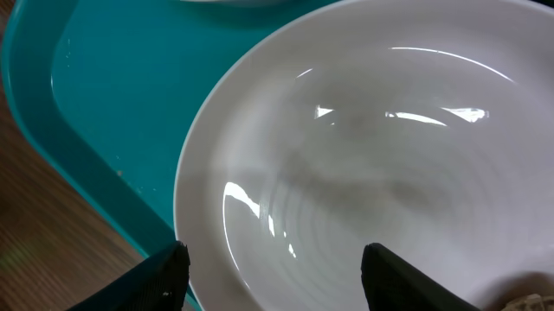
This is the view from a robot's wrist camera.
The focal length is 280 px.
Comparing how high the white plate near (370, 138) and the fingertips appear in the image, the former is higher.
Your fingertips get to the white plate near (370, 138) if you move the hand 1.6 in right, 1.1 in up and 1.6 in forward.
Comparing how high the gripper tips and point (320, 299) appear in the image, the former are higher.
